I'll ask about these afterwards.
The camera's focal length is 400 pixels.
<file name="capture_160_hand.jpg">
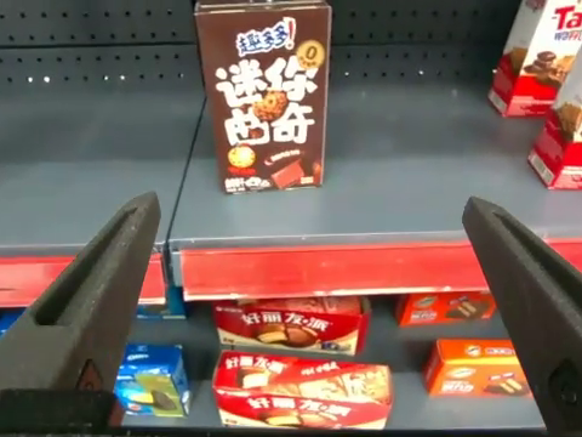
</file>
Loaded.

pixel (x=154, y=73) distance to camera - 0.490 metres
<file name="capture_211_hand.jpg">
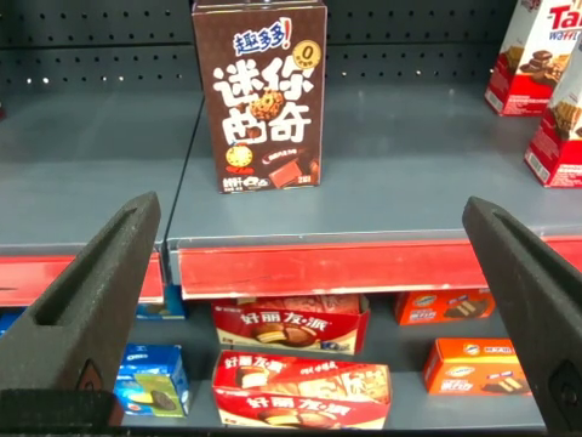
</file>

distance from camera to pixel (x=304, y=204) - 0.331 metres
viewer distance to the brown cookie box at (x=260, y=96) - 0.287 metres
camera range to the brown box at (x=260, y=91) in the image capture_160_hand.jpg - 0.283 metres
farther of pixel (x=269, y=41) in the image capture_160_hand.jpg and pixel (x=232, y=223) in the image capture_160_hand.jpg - pixel (x=232, y=223) in the image capture_160_hand.jpg
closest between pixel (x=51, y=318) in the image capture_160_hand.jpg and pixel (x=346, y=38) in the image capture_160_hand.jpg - pixel (x=51, y=318) in the image capture_160_hand.jpg
